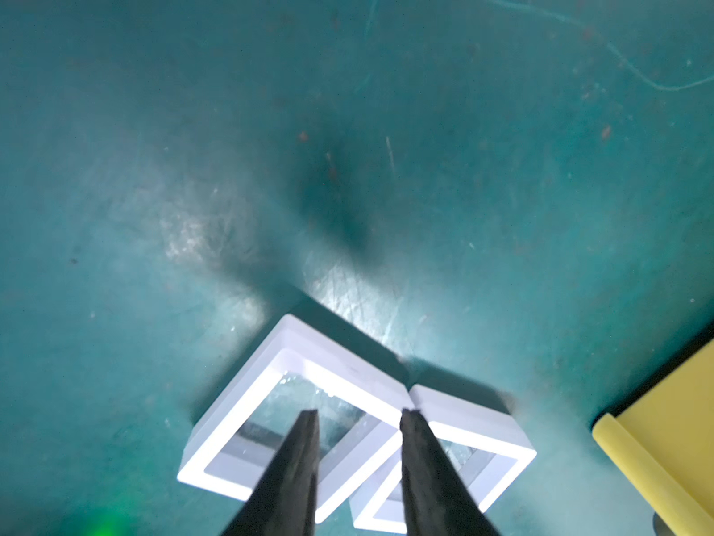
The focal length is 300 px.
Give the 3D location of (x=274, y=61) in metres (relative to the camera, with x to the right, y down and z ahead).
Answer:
(-0.023, -0.054, 0.083)

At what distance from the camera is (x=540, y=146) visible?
103 mm

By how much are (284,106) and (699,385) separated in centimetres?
22.7

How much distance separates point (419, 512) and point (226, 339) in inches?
3.23

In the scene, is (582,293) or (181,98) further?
(582,293)

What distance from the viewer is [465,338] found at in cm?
13.3

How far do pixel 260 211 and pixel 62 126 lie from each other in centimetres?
5.4

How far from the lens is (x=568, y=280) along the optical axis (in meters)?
0.13

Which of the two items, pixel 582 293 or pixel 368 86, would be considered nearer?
pixel 368 86

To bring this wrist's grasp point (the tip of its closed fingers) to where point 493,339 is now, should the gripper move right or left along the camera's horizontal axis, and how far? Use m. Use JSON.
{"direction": "right", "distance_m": 0.060}

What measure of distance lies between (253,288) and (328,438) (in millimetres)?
77

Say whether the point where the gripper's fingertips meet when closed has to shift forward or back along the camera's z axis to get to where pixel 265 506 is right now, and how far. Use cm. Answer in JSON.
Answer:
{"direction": "back", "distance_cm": 3.3}

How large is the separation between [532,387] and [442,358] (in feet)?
0.18

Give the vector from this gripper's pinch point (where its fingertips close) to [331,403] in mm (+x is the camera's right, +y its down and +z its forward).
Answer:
(-13, 8, 38)

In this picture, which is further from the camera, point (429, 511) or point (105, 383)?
point (105, 383)

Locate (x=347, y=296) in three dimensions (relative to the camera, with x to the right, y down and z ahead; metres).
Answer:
(-0.003, 0.010, 0.116)

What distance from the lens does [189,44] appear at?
79 mm

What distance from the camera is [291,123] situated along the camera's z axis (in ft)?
0.29

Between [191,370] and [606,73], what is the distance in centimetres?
17.8

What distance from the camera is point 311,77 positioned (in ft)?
0.28

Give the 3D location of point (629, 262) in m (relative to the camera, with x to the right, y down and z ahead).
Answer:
(0.121, -0.002, 0.130)

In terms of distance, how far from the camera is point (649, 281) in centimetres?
13.6

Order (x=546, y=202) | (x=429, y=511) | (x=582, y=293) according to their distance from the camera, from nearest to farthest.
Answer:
1. (x=429, y=511)
2. (x=546, y=202)
3. (x=582, y=293)

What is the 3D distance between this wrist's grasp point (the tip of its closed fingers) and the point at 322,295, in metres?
0.04

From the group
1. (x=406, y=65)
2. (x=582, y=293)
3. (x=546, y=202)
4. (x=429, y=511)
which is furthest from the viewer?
(x=582, y=293)

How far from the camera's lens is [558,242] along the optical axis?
12.0 centimetres

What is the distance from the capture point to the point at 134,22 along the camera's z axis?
75mm
